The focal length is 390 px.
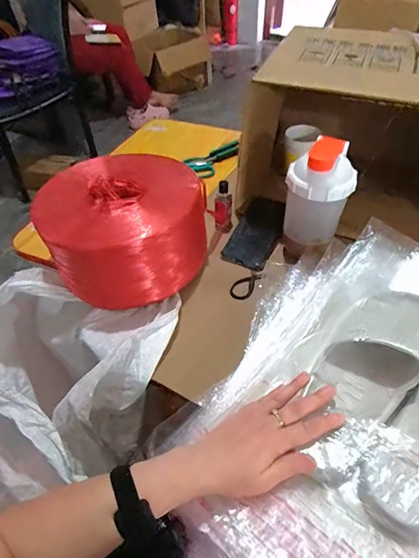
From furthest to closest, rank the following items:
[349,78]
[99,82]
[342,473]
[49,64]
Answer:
1. [99,82]
2. [49,64]
3. [349,78]
4. [342,473]

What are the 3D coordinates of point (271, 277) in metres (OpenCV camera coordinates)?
(0.099, -0.001, 0.631)

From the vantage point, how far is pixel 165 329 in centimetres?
55.0

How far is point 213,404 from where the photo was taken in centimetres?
47.8

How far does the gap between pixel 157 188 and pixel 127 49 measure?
224.9 cm

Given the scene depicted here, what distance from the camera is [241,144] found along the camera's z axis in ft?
2.227

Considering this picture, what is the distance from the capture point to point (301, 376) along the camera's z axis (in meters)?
0.462

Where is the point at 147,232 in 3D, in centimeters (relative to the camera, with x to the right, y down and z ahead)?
(-8.5, -6.3, 53.3)

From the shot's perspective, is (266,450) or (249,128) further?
(249,128)

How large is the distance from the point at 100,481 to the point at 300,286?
1.216 ft

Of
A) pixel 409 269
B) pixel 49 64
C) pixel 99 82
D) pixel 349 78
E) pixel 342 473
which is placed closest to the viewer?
pixel 342 473

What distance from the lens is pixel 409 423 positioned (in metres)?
0.416

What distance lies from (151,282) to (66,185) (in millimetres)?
223

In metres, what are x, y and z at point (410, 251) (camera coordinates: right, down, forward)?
(0.293, -0.039, 0.579)

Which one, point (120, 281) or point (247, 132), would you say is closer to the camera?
point (120, 281)

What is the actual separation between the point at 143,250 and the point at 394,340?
331 mm

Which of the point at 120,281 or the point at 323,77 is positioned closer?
the point at 120,281

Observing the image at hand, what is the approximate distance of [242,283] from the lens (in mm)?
642

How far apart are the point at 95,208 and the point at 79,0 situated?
2035mm

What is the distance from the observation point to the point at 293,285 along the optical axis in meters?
0.592

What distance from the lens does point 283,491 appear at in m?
0.400

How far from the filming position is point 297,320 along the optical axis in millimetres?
534

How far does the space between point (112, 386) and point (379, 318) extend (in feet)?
1.210
